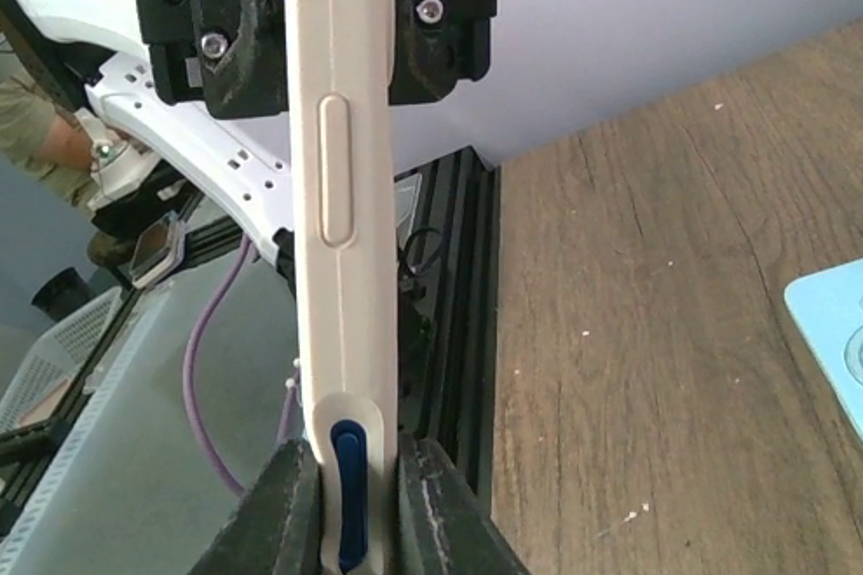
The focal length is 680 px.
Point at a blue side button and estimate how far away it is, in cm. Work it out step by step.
Pixel: (349, 443)
Opposite edges: (348, 422), (356, 566)
Span in pixels = √((356 - 348)² + (566 - 422)²) = 144 px
True span ≈ 1.7 cm
Distance from the camera = focal length · true span / span in pixels = 680 · 1.7 / 144 = 8.0 cm
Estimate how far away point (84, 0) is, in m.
0.416
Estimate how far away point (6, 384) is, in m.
1.406
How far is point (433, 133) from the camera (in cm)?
80.1
